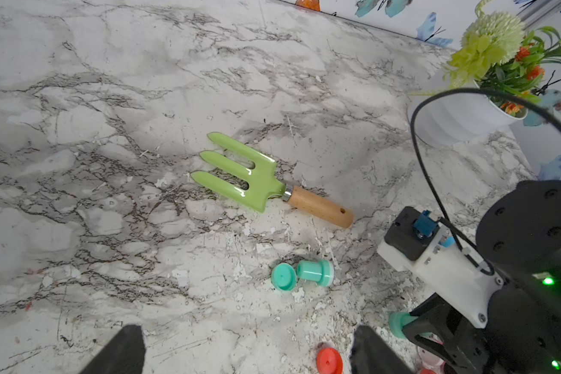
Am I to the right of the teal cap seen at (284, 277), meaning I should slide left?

No

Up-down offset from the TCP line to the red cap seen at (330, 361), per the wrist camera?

Down 20cm

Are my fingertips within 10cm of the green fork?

No

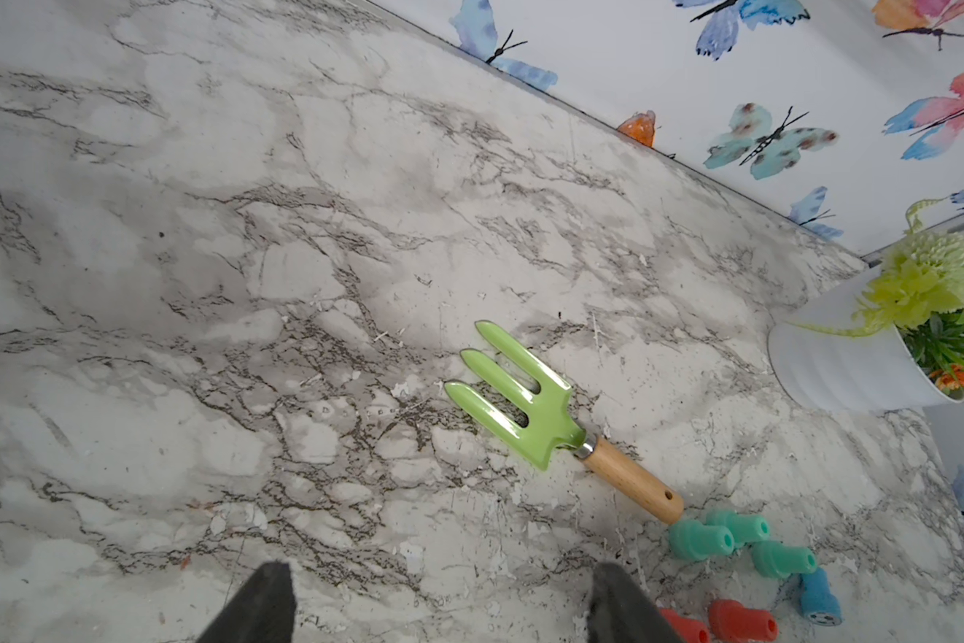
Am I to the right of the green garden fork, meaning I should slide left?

No

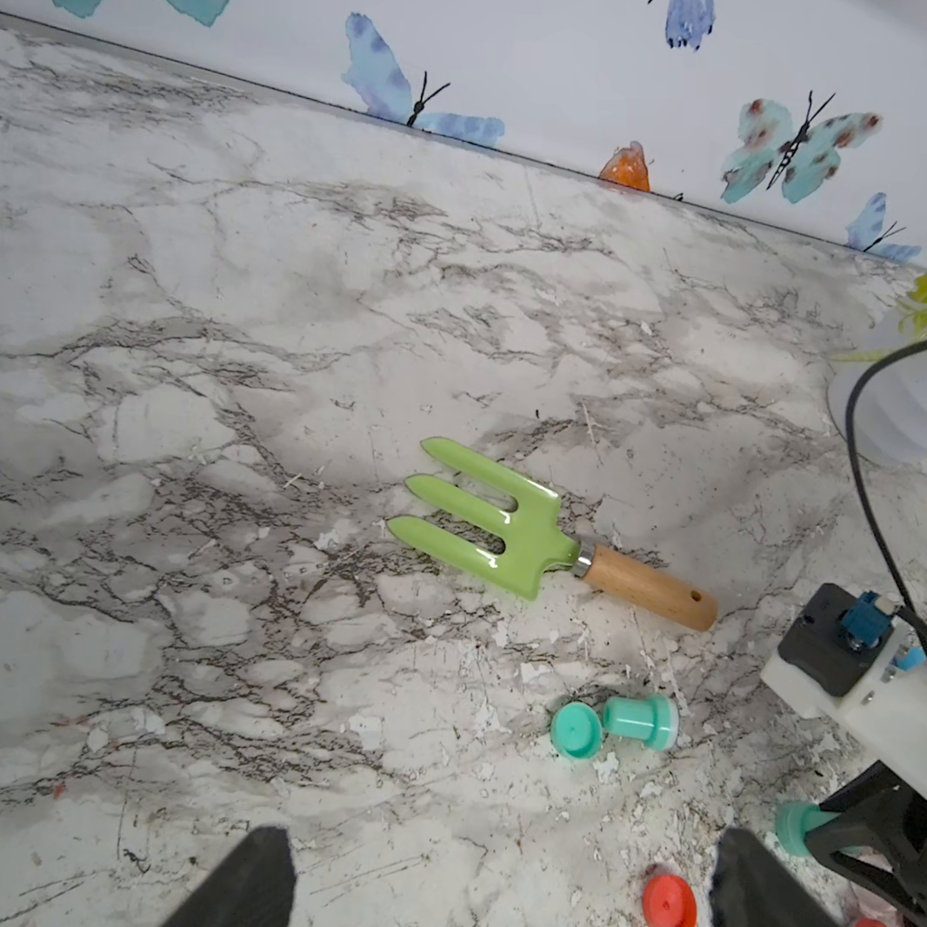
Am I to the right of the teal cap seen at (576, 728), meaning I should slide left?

No

